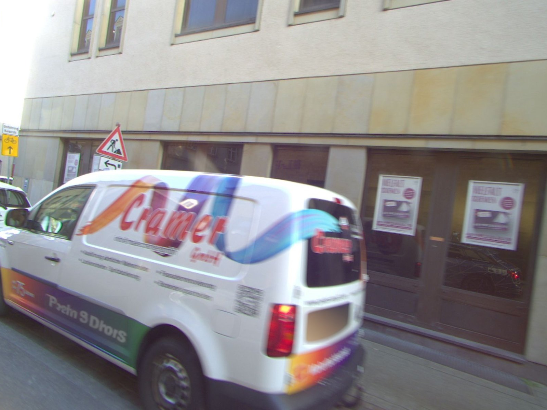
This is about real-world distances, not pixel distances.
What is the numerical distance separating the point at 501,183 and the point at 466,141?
0.72 meters

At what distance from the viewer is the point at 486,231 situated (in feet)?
15.0

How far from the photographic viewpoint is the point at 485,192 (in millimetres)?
4664

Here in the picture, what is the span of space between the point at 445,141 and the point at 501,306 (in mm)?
2302

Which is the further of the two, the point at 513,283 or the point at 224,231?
the point at 513,283

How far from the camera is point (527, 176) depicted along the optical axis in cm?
439

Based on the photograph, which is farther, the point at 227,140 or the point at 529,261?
the point at 227,140

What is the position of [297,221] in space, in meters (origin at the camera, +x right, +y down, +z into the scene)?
(0.16, 0.10, 2.15)

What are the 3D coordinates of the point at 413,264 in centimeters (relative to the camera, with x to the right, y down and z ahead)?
(212, 87, 502)

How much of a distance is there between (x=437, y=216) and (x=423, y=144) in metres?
1.04

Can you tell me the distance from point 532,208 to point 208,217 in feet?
14.1

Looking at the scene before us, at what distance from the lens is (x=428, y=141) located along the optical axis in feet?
16.1

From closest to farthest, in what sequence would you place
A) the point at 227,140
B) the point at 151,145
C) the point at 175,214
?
the point at 175,214 → the point at 227,140 → the point at 151,145

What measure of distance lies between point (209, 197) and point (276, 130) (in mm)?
4024

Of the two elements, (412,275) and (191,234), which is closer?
(191,234)

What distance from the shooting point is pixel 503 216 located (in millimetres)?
4533

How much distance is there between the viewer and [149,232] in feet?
8.67

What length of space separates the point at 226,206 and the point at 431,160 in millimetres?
3823

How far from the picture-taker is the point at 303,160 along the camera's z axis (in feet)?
19.9

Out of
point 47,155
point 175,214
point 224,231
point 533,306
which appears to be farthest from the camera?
point 47,155

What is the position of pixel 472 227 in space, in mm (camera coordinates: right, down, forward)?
(2816, 299, 4682)

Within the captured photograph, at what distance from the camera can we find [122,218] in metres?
2.86

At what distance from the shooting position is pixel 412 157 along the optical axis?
514 centimetres
